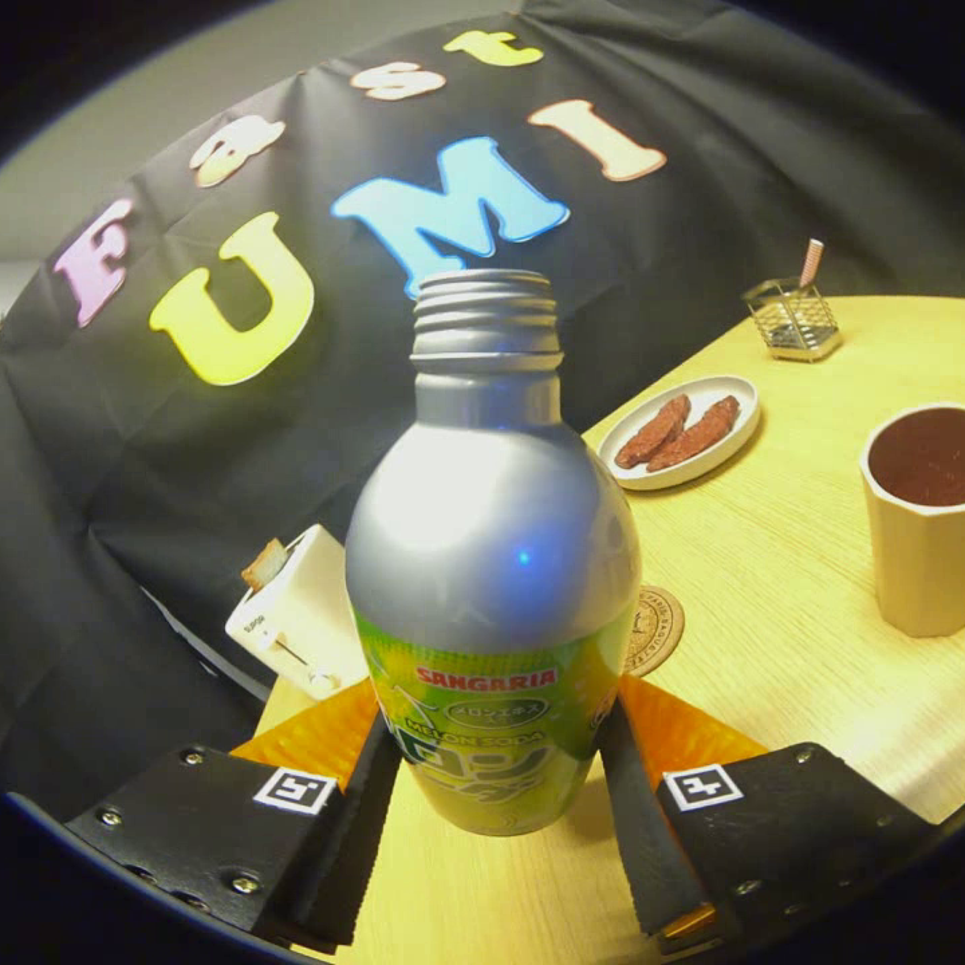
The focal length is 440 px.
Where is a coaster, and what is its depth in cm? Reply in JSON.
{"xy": [658, 621], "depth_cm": 27.3}
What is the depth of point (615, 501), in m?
0.09
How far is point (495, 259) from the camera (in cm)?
61.0
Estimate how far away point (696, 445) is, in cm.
41.8
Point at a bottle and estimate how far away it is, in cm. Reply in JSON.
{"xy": [492, 538], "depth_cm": 7.3}
